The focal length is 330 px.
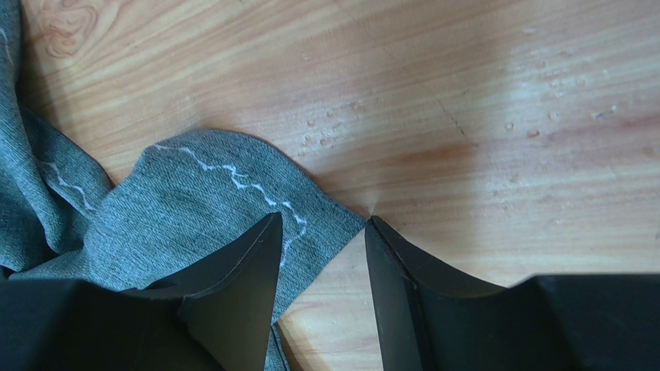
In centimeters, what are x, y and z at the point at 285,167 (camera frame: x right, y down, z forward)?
(-1.9, -0.8, 15.2)

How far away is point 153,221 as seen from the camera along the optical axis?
157 mm

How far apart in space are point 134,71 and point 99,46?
0.074 ft

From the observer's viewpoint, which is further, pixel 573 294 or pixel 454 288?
pixel 454 288

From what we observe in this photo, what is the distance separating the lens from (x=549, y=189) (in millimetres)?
122

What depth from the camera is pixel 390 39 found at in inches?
4.72

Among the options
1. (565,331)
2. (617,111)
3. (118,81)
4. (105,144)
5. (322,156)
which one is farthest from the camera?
(105,144)

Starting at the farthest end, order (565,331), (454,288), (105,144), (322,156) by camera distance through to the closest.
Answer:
(105,144)
(322,156)
(454,288)
(565,331)

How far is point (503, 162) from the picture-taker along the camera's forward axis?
12.3cm

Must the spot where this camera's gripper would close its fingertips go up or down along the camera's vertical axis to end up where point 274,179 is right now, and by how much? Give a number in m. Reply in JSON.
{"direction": "up", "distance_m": 0.020}

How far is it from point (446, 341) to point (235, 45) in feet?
0.44

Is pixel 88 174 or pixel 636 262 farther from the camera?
pixel 88 174

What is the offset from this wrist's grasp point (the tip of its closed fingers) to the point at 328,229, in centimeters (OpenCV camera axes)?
(0.2, 0.4, 0.6)

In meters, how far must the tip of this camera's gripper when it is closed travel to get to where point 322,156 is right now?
0.03

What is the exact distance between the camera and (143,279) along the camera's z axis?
0.16m

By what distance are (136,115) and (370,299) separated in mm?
154

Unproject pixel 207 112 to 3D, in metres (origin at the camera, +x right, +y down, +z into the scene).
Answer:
(-0.056, -0.034, 0.158)

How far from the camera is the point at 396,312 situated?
3.35 inches

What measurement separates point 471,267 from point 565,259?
1.37 inches

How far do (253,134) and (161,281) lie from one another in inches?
3.52

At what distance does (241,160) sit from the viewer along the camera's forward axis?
0.15 meters

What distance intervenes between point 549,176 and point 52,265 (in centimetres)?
26.7

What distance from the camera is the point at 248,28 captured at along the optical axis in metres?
0.14

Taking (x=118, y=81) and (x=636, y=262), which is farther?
(x=118, y=81)

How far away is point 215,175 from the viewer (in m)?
0.15

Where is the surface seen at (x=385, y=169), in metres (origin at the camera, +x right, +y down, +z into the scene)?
(0.025, -0.006, 0.140)

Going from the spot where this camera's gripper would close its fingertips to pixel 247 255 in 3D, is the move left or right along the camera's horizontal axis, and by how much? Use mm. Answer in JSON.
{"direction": "left", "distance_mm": 22}
